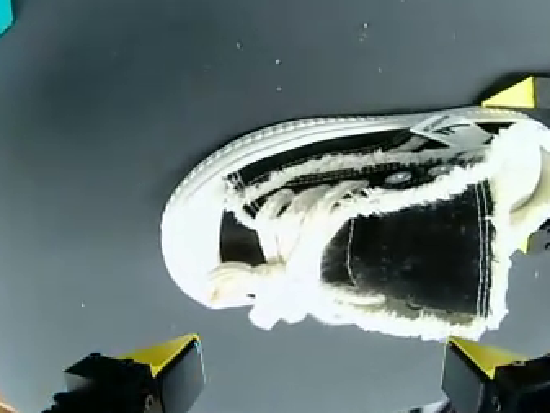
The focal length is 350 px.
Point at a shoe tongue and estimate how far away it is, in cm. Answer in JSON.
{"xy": [425, 257], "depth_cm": 13.4}
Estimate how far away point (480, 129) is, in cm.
16.3
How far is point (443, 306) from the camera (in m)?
0.14
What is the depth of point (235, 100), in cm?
19.6
